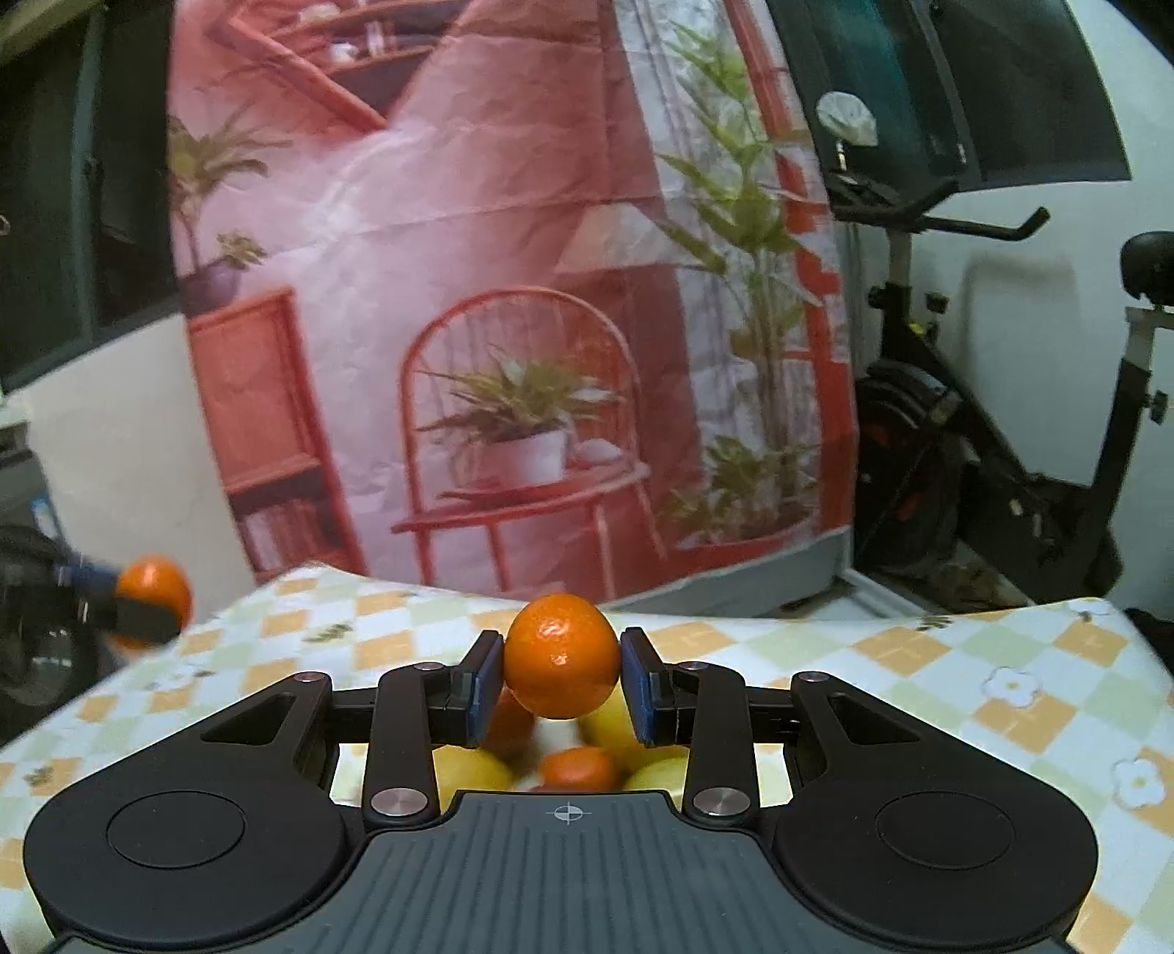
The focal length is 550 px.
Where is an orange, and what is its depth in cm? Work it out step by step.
Location: (560, 643)
Edges: (561, 594), (561, 718)
Span in the image = 718 - 594 = 124 px
Physical span ~ 3.4 cm
Distance = focal length * physical span / span in the image = 550 * 3.4 / 124 = 15.1 cm
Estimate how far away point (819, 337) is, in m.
1.011
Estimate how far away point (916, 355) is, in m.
0.952
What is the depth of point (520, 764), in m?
0.285
